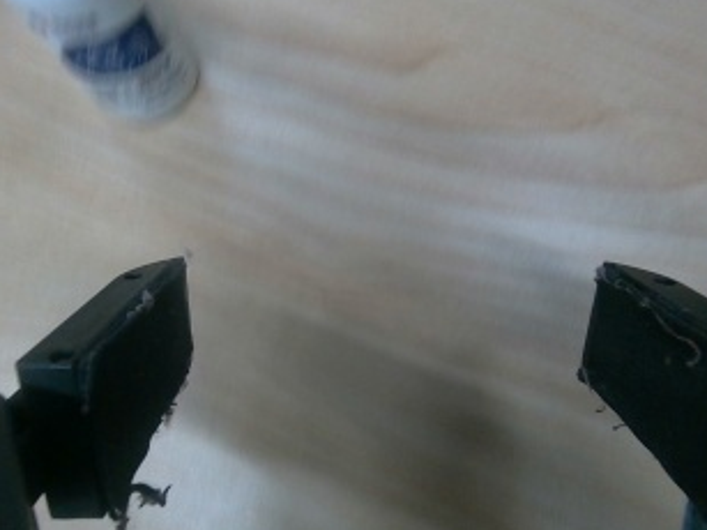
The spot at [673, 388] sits 7.6 cm from the camera.
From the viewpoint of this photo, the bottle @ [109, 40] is 10.7 cm away.
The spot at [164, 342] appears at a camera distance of 8.7 cm.
